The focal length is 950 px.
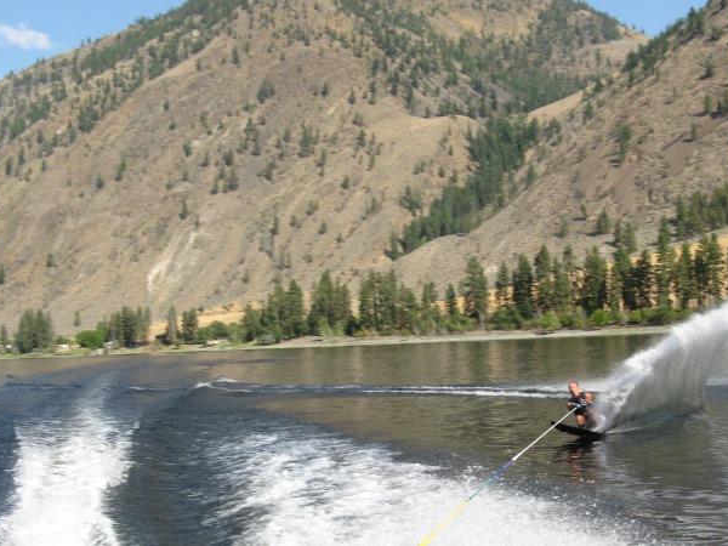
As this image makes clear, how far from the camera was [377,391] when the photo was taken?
59.9m

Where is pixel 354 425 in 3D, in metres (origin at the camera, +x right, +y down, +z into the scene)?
(-0.42, 7.14, 44.77)

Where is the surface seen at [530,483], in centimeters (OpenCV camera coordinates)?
(504, 637, 2859)

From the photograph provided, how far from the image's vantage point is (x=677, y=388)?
130 ft

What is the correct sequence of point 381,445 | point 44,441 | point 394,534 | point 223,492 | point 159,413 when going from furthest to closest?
1. point 159,413
2. point 44,441
3. point 381,445
4. point 223,492
5. point 394,534

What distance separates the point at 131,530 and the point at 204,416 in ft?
87.6

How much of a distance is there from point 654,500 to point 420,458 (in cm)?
1091

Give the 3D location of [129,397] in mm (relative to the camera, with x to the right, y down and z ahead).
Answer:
(-16363, 8690, 67511)

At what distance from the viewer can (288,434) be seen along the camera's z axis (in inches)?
1675

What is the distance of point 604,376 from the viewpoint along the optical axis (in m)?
58.3

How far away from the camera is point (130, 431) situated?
47.1 meters

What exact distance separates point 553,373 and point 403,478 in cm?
3622

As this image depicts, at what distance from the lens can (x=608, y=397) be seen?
3751 cm

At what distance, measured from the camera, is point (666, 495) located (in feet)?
83.7

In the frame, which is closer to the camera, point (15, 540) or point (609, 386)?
point (15, 540)

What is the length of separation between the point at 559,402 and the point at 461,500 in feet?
72.6

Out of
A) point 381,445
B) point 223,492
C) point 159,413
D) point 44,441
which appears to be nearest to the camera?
point 223,492

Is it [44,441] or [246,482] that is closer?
[246,482]

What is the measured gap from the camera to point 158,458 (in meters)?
38.3

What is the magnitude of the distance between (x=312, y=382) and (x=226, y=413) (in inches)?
692

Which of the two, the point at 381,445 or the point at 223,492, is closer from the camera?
the point at 223,492

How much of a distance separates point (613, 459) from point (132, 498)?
15653mm

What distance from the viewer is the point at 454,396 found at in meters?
54.2
